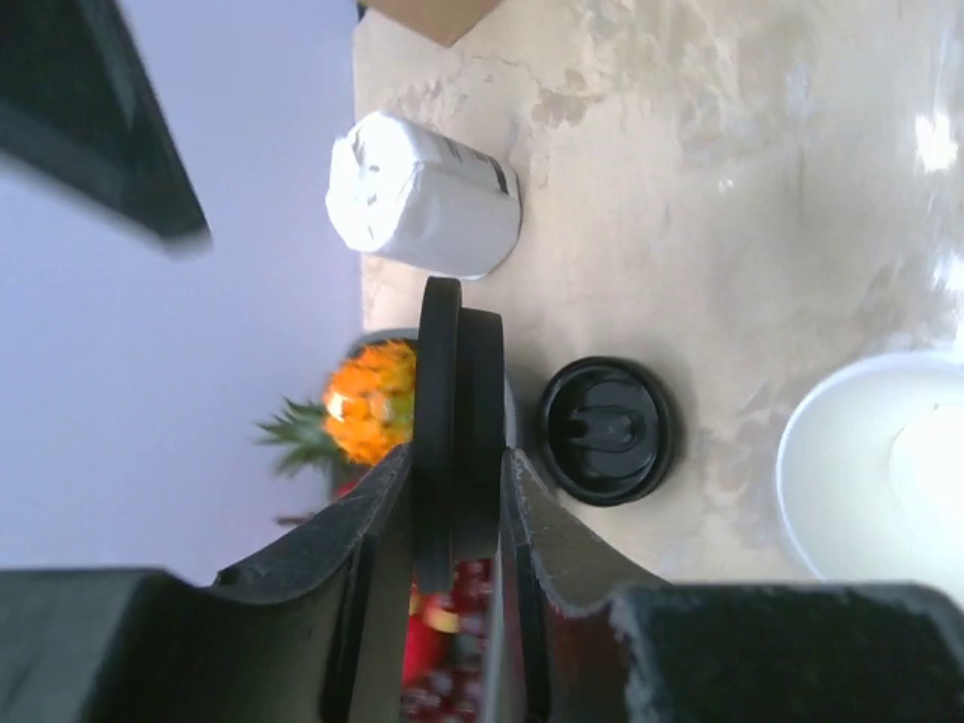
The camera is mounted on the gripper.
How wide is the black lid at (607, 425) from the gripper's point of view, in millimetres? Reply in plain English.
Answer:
Best guess: 83 mm.
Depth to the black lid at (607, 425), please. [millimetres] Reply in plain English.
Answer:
Approximately 358 mm.
